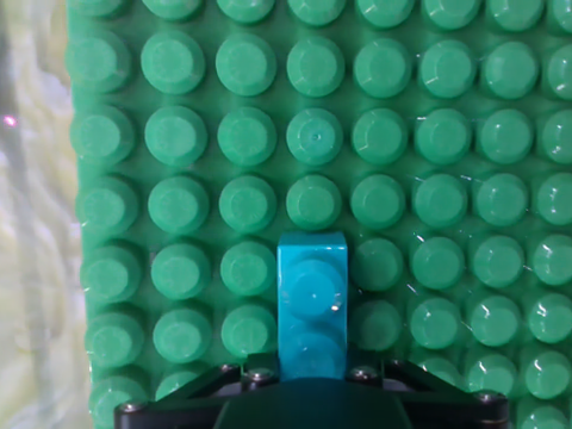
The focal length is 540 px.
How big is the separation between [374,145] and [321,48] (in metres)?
0.033

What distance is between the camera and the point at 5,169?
0.997ft

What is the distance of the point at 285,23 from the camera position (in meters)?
0.160

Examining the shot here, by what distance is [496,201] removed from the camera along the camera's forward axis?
16.8 cm

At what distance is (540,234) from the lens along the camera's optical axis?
17.5 cm

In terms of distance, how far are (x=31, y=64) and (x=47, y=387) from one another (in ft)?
0.596

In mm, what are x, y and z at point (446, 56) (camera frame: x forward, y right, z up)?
(167, 51, 50)

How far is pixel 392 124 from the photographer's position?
0.161 meters

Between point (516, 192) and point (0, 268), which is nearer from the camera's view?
point (516, 192)

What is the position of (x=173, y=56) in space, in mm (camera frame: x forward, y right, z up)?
(157, -32, 45)

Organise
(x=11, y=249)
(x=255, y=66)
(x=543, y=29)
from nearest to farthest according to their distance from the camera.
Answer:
(x=255, y=66) → (x=543, y=29) → (x=11, y=249)

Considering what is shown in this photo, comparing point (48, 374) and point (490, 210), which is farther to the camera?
point (48, 374)

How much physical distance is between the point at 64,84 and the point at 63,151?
3.7cm

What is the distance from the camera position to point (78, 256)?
0.314m

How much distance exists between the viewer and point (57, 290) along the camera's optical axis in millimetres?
316

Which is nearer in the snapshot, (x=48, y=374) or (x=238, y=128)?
(x=238, y=128)

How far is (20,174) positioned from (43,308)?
7.6 cm

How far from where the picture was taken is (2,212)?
30.7cm

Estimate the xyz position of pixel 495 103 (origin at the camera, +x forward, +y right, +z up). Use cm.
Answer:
(17.0, 6.8, 3.6)

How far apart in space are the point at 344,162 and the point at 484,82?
53 mm

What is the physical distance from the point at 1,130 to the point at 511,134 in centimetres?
26.2

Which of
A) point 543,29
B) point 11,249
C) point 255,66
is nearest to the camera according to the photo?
point 255,66

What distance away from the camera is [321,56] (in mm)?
157
